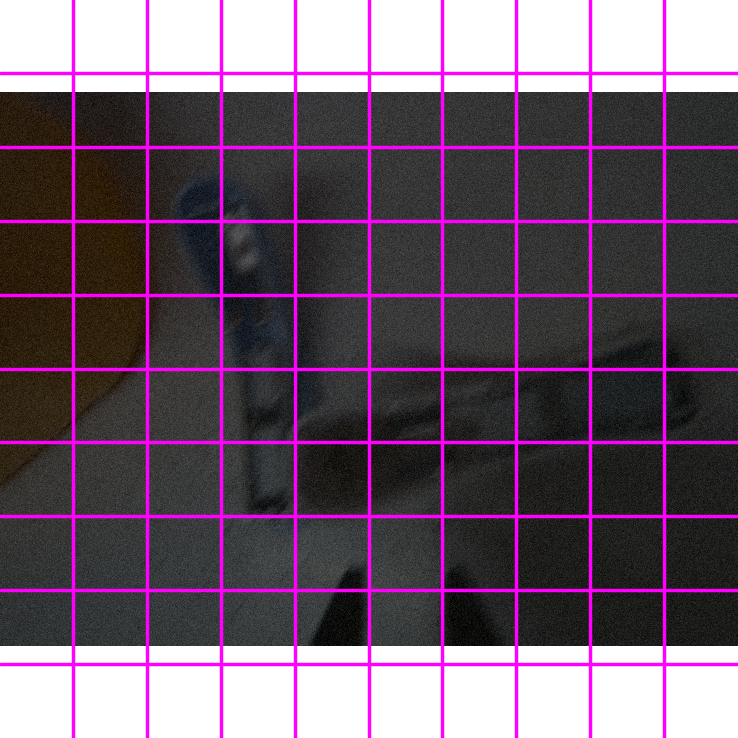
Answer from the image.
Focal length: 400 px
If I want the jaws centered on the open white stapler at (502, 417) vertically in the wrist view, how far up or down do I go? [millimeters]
up by 22
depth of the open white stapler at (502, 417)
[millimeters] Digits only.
116
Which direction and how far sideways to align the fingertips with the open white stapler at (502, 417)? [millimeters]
right by 30
